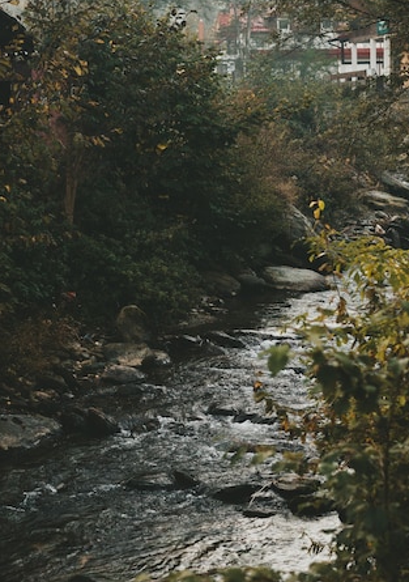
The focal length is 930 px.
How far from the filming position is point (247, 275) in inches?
744

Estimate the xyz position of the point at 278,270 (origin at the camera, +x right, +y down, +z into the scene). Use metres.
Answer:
(1.58, -0.44, 19.80)

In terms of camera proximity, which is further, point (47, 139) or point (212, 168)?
point (212, 168)

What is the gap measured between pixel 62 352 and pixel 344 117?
26.7ft

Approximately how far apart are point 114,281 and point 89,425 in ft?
16.6

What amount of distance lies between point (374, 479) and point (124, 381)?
8.81 metres

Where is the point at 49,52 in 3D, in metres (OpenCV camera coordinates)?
(-1.95, -2.99, 11.77)

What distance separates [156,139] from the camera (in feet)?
55.7

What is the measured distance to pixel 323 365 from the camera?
2.91 m

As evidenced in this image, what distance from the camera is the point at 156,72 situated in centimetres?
1646

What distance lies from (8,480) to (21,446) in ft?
3.18

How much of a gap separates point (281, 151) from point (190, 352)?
14.5 meters

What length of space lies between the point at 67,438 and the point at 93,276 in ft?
17.2

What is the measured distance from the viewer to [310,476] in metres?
8.21

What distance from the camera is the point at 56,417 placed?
10.3 meters

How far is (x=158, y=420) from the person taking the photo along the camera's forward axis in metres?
10.3

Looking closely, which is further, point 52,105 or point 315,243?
point 52,105

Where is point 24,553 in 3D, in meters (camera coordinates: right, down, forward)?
(-1.32, 1.93, 6.83)

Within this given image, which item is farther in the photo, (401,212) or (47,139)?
(401,212)

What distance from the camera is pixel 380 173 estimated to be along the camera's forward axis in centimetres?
3243

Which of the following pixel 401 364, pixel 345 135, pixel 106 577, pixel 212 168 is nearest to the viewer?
pixel 401 364

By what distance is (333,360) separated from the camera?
9.80ft

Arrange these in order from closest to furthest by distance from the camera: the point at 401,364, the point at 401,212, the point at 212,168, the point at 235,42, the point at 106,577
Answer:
the point at 401,364 < the point at 106,577 < the point at 212,168 < the point at 401,212 < the point at 235,42
